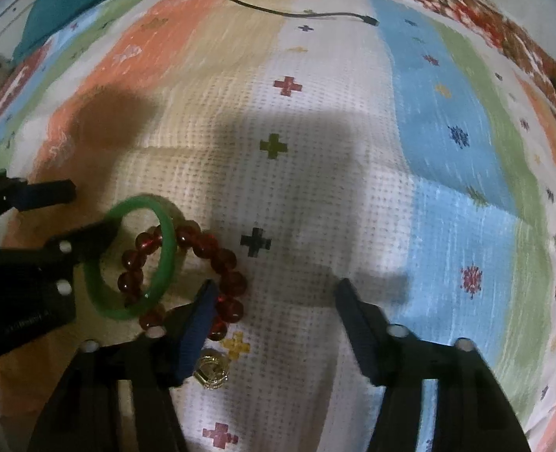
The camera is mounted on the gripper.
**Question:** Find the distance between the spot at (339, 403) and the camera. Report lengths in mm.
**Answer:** about 97mm

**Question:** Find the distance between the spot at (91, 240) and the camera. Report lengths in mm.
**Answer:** about 105mm

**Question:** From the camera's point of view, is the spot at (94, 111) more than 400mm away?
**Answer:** no

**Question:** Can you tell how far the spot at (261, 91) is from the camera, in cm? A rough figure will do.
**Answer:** about 15cm

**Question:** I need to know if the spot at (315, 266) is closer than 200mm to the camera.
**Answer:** yes

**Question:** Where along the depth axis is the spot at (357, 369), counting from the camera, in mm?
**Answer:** about 103mm

